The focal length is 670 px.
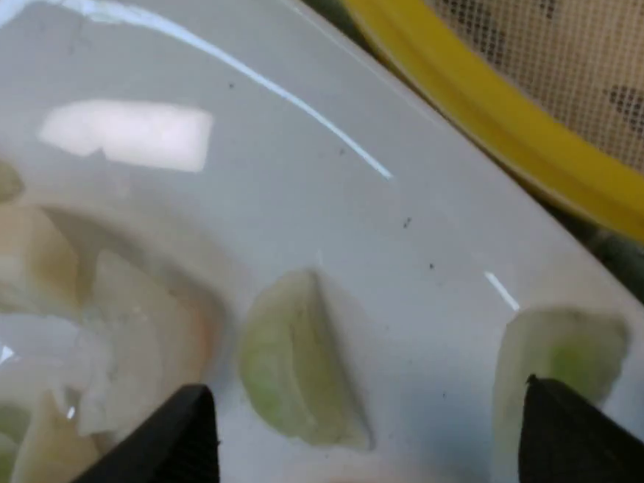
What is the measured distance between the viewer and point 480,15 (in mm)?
133

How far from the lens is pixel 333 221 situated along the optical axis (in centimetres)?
16.4

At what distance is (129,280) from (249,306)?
3.2 centimetres

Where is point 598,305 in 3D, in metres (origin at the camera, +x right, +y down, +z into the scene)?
(0.059, 0.014, 0.142)

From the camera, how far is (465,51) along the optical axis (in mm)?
92

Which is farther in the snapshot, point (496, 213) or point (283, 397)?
point (283, 397)

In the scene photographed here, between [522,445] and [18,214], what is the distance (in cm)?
12.8

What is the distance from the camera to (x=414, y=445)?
0.169 metres

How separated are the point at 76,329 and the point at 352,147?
0.289ft

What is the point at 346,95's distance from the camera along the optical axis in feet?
0.494

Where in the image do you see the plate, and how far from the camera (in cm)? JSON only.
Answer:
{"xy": [271, 172], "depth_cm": 16.5}

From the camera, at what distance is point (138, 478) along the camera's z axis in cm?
8.4

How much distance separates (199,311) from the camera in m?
0.172

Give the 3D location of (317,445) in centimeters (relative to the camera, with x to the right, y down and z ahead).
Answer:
(-0.1, 5.2, 16.9)

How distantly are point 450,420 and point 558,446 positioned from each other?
0.233 ft

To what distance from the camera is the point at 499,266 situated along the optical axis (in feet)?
0.504

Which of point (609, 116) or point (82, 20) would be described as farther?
point (82, 20)

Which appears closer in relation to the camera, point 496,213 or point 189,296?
point 496,213
